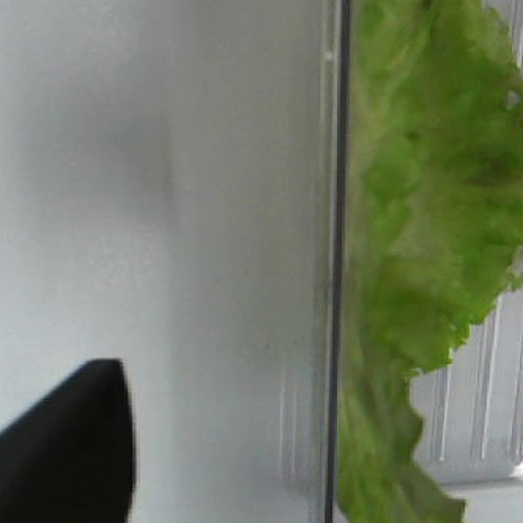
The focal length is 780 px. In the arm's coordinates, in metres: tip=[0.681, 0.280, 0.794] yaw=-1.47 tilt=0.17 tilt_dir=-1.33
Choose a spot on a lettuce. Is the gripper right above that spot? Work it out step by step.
Lettuce: at (445, 155)
Going straight down, the gripper lands at: (287, 253)
Gap right in the image ≈ 0.034 m
Gap up in the image ≈ 0.024 m
Image right, in the arm's axes = (cos(yaw), sin(yaw)) = (cos(-1.47), sin(-1.47)) = (0.101, -0.995)
Image up, in the arm's axes = (-sin(yaw), cos(yaw)) = (0.995, 0.101)
Move = gap right · image right + gap up · image up = 0.034 · (0.101, -0.995) + 0.024 · (0.995, 0.101) = (0.027, -0.031) m
Goal = tip + move = (0.681, 0.280) + (0.027, -0.031) = (0.708, 0.249) m
Distance to move = √(0.027² + (-0.031)²) = 0.041 m
Lined up (within 0.02 m)? 0.041 ≥ 0.02, so no
